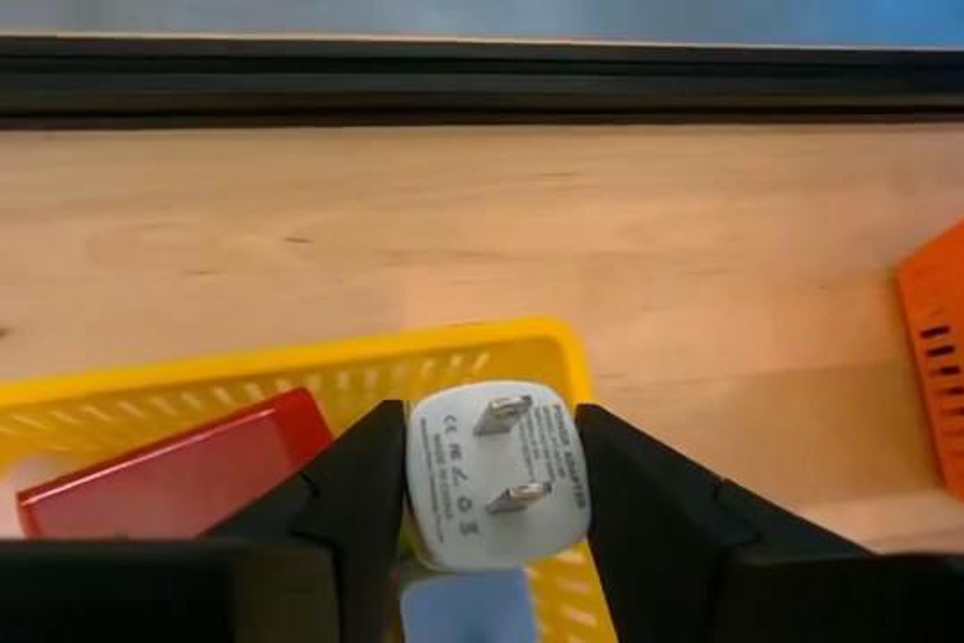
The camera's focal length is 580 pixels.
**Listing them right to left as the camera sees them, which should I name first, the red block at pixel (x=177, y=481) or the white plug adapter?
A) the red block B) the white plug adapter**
B

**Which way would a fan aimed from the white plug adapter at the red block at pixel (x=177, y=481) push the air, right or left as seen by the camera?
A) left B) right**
A

